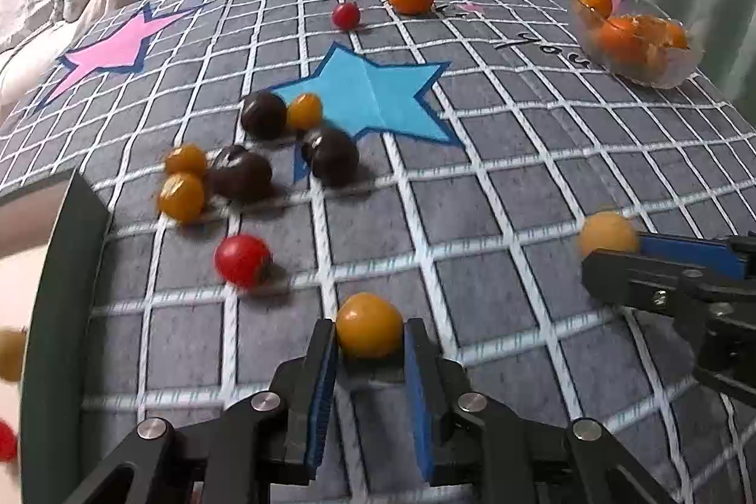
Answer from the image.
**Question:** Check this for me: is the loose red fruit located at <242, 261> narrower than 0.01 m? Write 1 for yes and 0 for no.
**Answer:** 0

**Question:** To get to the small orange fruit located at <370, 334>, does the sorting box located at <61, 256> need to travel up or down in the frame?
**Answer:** down

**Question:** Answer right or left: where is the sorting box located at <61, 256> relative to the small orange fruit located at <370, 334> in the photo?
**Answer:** left

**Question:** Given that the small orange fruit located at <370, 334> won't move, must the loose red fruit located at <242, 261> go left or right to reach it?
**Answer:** right

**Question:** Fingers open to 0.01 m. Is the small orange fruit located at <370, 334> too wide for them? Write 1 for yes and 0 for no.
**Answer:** 1

